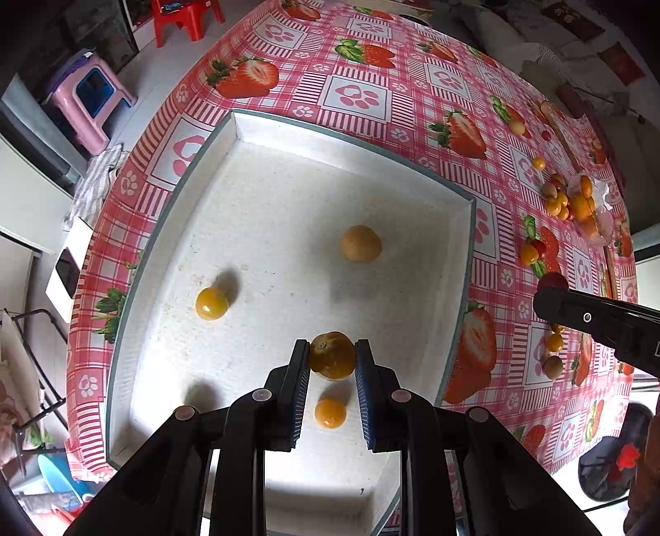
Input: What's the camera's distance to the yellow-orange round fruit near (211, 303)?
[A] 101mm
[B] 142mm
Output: B
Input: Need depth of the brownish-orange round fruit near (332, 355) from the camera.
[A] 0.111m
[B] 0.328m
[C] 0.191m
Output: A
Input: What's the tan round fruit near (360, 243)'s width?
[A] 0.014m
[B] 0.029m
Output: B
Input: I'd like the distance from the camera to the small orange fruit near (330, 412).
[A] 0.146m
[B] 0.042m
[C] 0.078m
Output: A
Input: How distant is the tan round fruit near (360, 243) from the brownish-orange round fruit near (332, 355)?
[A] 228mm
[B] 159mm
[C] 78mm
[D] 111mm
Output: C
